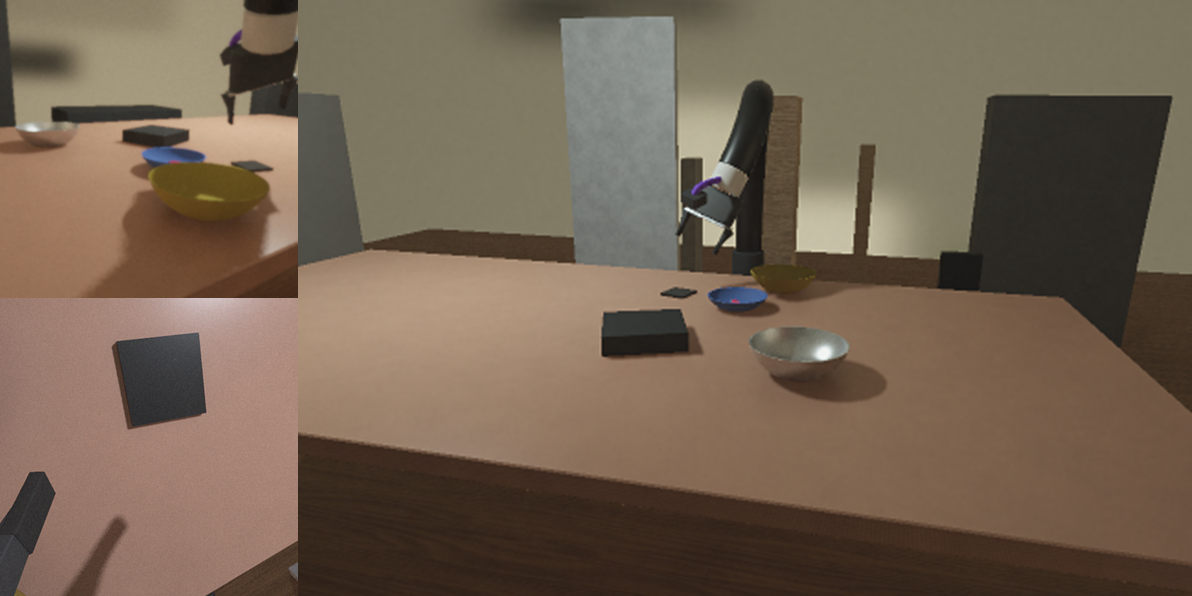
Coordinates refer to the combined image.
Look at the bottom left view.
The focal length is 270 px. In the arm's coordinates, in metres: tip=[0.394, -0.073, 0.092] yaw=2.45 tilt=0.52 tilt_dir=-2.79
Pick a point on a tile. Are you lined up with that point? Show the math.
Tile: at (162, 377)
Where the gripper would land: (136, 425)
Offset right in the image: about 0.021 m
Offset up in the image: about 0.033 m
Image right, in the arm's axes = (cos(yaw), sin(yaw)) = (cos(2.45), sin(2.45)) = (-0.770, 0.638)
Image up, in the arm's axes = (-sin(yaw), cos(yaw)) = (-0.638, -0.770)
Move = offset right * image right + offset up * image up = 0.021 * (-0.770, 0.638) + 0.033 * (-0.638, -0.770) = (-0.037, -0.012) m
New position = tip + move = (0.394, -0.073) + (-0.037, -0.012) = (0.357, -0.085) m
Distance to move = sqrt((-0.037)^2 + (-0.012)^2) = 0.039 m
Lined up (within 0.02 m)? 0.039 >= 0.02, so no
